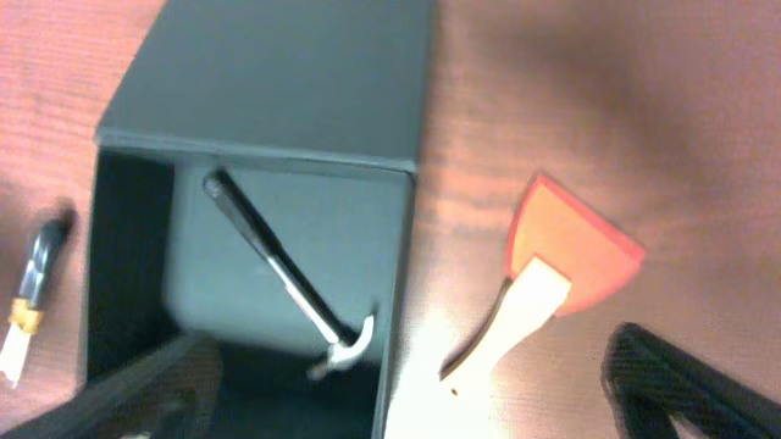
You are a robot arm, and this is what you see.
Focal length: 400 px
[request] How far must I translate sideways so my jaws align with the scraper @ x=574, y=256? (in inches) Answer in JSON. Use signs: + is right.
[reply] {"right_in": 5.5}
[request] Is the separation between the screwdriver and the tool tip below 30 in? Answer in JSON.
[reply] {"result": true}
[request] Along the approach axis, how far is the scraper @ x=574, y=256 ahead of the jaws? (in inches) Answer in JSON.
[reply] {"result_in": 7.4}
